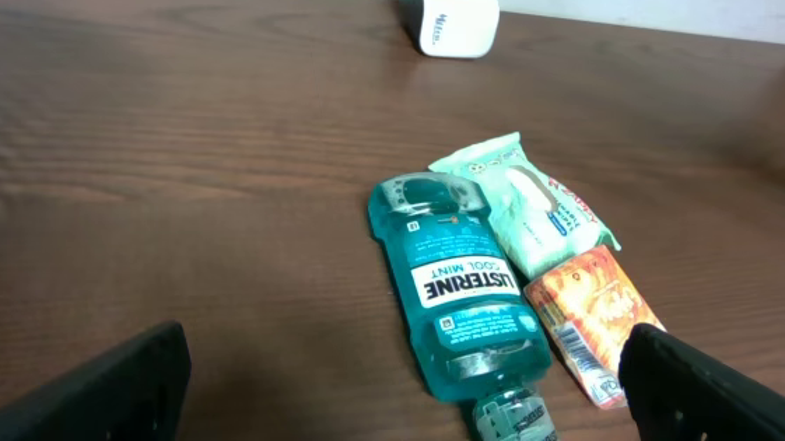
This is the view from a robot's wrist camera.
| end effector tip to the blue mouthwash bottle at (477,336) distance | 13 cm. |
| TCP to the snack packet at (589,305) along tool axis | 12 cm. |
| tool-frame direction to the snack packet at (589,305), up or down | Down. |
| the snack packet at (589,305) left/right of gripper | Right. |
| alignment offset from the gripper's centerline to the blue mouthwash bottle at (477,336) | 4 cm right / 8 cm down. |
